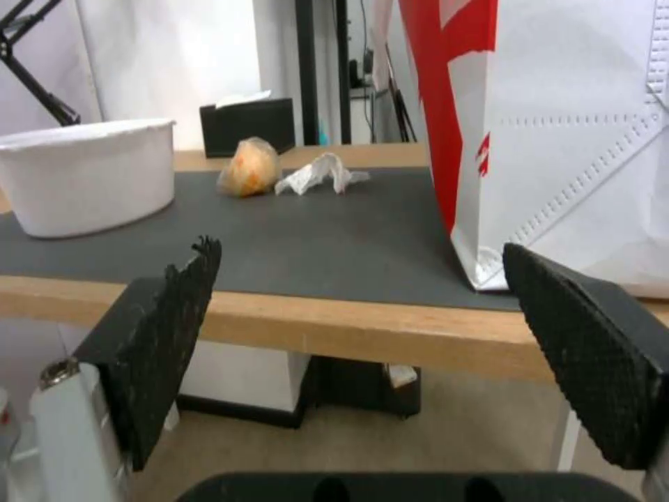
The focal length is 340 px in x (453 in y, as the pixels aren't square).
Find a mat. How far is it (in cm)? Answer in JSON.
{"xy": [313, 237], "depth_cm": 37.9}
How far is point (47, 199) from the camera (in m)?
0.40
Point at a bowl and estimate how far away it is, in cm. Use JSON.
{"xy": [86, 183], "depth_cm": 40.5}
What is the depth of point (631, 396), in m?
0.07
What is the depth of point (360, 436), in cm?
115.2
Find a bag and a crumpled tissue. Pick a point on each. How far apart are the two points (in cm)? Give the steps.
Bag: at (558, 139), depth ≈ 22.1 cm
Crumpled tissue: at (317, 174), depth ≈ 52.0 cm
Offset across the image ≈ 17.7 cm
Depth offset = 52.0 − 22.1 = 29.9 cm
Straight-line distance = √(offset across the image² + depth offset²) = √(17.7² + 29.9²) = 34.7 cm
